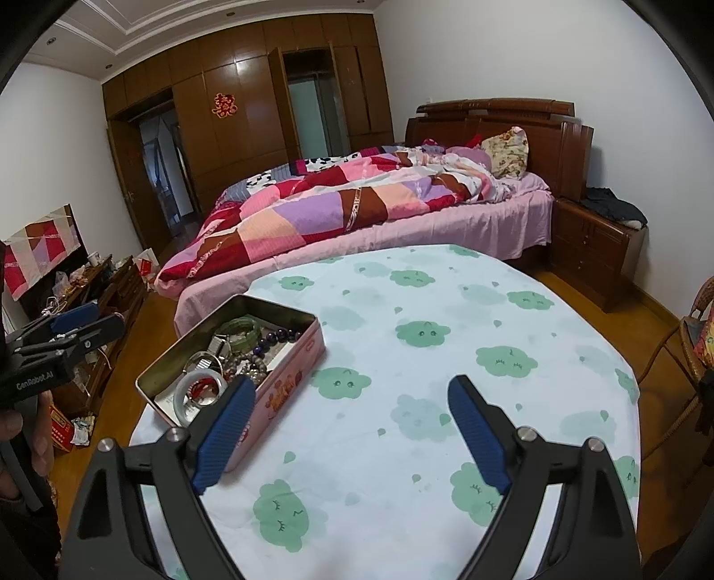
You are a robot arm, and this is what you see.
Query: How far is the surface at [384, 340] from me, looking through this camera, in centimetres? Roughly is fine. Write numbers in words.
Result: Thirty-two centimetres
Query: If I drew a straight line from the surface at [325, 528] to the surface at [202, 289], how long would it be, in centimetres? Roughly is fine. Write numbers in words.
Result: Eighty-eight centimetres
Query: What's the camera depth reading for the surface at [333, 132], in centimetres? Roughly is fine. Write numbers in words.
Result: Three hundred twenty-one centimetres
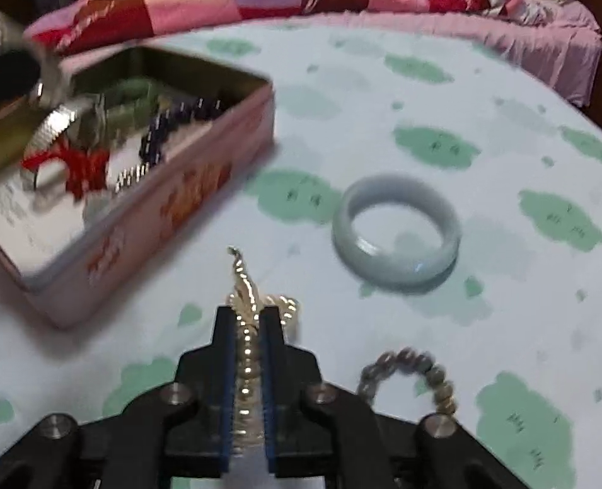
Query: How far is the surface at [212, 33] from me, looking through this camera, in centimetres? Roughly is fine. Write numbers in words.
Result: Thirty-eight centimetres
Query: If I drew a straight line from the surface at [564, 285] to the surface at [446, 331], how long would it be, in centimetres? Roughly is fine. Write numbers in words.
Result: Nine centimetres
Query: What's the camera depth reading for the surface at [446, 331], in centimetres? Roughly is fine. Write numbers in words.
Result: Eighteen centimetres
